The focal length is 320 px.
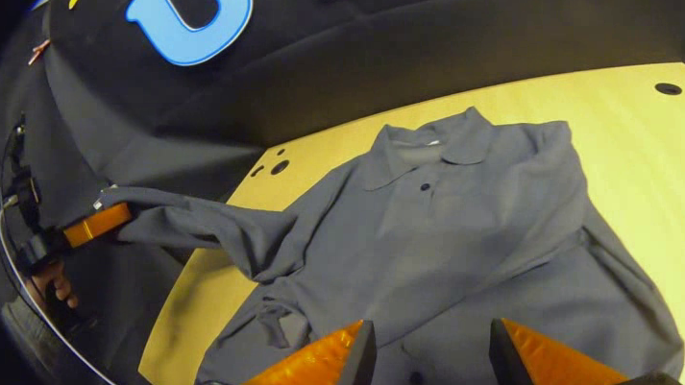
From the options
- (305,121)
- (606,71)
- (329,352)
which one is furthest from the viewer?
(305,121)

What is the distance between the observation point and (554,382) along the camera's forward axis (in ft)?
0.211

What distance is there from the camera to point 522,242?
230 mm

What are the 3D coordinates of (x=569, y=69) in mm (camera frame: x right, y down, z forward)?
(428, -288, 441)

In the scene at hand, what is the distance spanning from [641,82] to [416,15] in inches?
17.50

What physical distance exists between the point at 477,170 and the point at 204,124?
2.227 feet

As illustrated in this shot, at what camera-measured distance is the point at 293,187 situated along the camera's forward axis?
0.617 m

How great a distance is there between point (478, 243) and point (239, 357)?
0.317 metres

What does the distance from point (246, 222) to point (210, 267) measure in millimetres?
181

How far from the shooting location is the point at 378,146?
1.758 ft

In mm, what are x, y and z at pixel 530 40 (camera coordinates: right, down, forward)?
(320, -323, 419)

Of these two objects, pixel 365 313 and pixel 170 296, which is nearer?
pixel 365 313

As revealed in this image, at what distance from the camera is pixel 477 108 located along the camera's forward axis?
504mm

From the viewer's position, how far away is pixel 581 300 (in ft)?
0.564

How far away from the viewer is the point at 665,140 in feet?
0.738

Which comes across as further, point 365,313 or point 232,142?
point 232,142

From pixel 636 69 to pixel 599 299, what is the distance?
1.874 feet

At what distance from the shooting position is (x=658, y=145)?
0.747 feet

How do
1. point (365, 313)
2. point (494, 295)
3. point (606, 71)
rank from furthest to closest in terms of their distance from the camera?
1. point (606, 71)
2. point (365, 313)
3. point (494, 295)

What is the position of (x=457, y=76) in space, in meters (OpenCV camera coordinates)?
(0.215, -0.264, 0.536)

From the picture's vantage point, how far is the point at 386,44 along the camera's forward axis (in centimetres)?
50.6

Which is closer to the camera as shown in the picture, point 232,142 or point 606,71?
point 606,71

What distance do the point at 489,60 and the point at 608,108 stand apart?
246 millimetres
